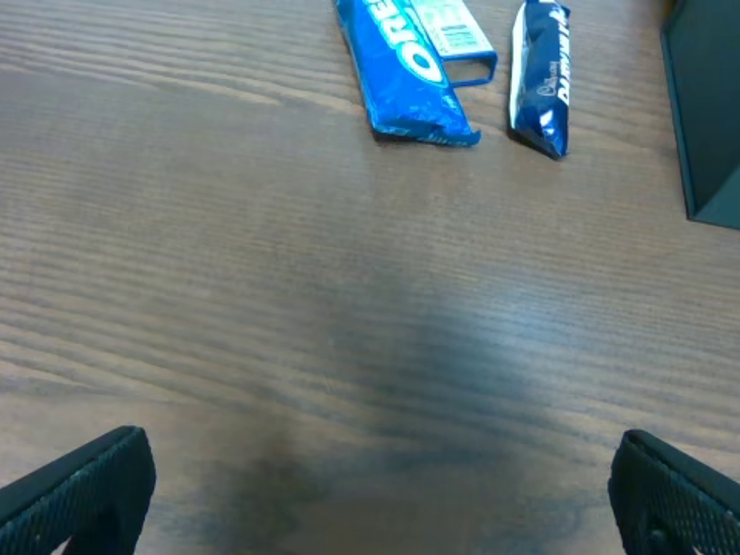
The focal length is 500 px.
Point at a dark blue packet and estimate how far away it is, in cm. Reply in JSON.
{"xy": [410, 99], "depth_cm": 25.3}
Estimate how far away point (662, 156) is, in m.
0.283
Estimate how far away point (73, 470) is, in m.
0.074
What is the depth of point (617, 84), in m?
0.318
